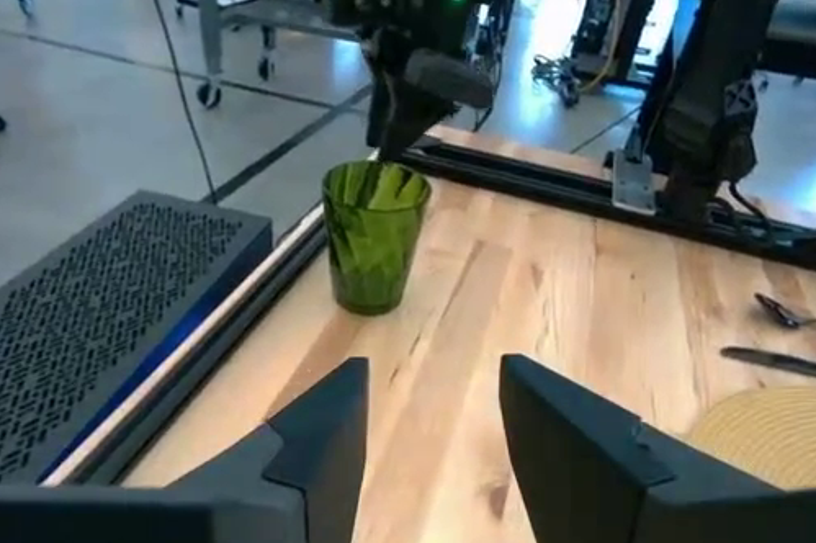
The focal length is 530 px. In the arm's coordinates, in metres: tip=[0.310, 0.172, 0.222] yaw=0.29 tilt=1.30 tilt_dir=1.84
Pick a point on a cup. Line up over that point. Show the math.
Cup: at (372, 236)
Where the gripper would land: below the picture
Offset right in the picture ≈ -0.016 m
Offset up in the picture ≈ 0.299 m
Picture right, in the arm's axes = (cos(yaw), sin(yaw)) = (cos(0.29), sin(0.29)) = (0.958, 0.286)
Picture up, in the arm's axes = (-sin(yaw), cos(yaw)) = (-0.286, 0.958)
Move = offset right * picture right + offset up * picture up = -0.016 * (0.958, 0.286) + 0.299 * (-0.286, 0.958) = (-0.101, 0.282) m
Target = tip + move = (0.310, 0.172) + (-0.101, 0.282) = (0.209, 0.454) m
Length of the move = sqrt((-0.101)^2 + 0.282^2) = 0.300 m
Lined up before the move (within 0.02 m)? 0.300 >= 0.02, so no
